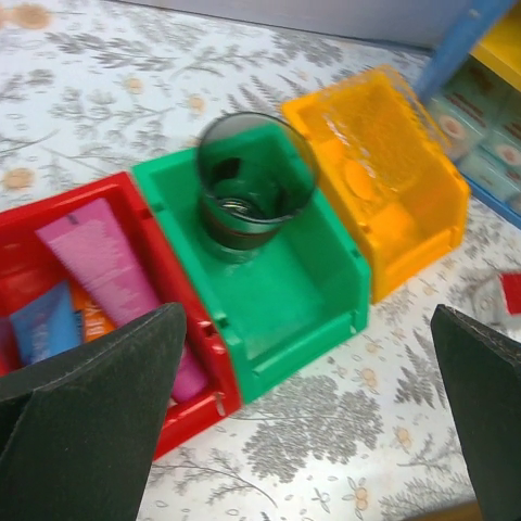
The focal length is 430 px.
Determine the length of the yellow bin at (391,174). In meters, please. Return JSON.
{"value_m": 0.181}
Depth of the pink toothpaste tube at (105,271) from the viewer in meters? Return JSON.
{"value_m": 0.279}
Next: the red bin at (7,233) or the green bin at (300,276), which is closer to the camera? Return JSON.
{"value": "red bin"}
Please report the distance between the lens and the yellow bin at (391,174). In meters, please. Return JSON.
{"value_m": 0.424}
